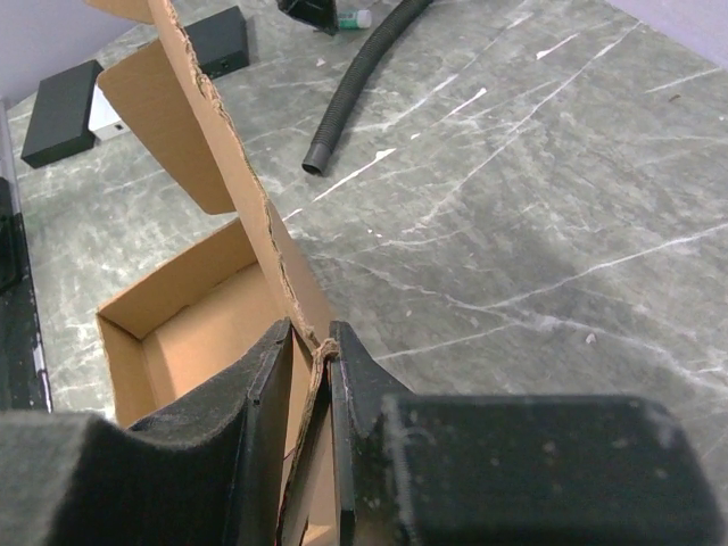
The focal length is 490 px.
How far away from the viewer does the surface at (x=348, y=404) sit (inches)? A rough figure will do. 3 inches
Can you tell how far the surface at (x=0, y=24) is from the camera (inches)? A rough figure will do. 27 inches
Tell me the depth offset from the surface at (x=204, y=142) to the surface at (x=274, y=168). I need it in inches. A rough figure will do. 7 inches
